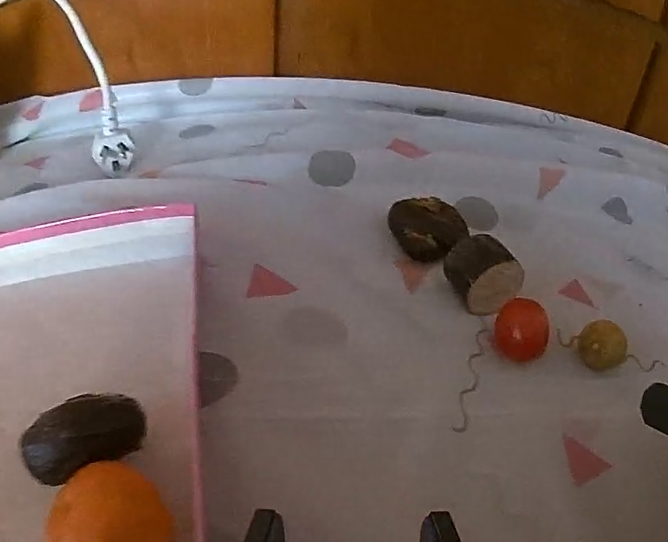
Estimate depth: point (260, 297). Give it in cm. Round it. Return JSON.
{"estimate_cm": 23}

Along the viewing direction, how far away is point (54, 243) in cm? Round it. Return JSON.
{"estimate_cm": 23}

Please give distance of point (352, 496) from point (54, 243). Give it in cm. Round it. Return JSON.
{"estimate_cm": 19}

